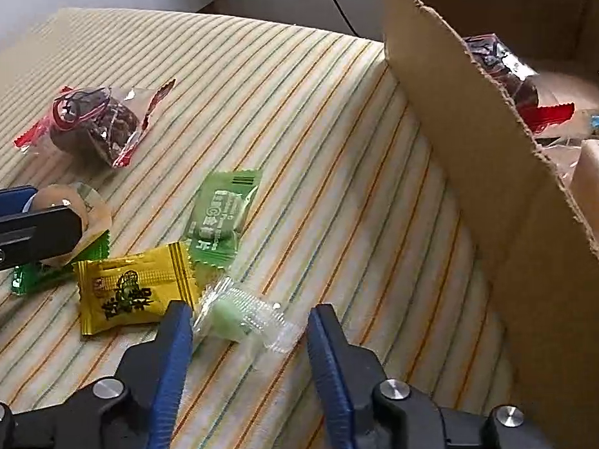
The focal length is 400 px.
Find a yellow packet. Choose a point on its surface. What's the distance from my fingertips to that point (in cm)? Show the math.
Where the fingertips would meet: pixel (249, 323), depth ≈ 12.9 cm
Yellow packet: pixel (133, 288), depth ≈ 13.0 cm
Forward = object depth − fingertip depth = 13.0 − 12.9 = 0.1 cm
Right of the fingertips ≈ -3.9 cm
Down from the fingertips ≈ -1.1 cm
Distance = √(forward² + right² + down²) = √(0.1² + (-3.9)² + (-1.1)²) = 4.1 cm
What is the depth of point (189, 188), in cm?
16.7
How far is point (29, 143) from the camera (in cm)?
17.7
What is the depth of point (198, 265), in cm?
14.1
